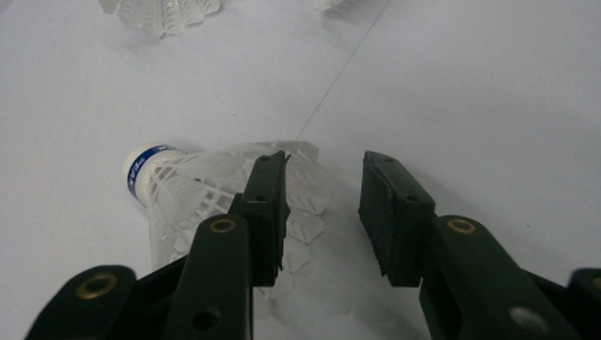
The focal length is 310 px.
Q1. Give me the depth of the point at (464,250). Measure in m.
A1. Approximately 0.062 meters.

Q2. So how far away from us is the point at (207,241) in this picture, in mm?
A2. Close to 66 millimeters.

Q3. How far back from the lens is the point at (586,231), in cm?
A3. Maybe 9.9 centimeters.

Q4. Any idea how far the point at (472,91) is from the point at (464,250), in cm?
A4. The distance is about 8.4 centimeters.

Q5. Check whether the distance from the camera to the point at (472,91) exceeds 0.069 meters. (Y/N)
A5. Y.

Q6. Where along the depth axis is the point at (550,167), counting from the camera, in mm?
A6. I'd estimate 107 millimeters.

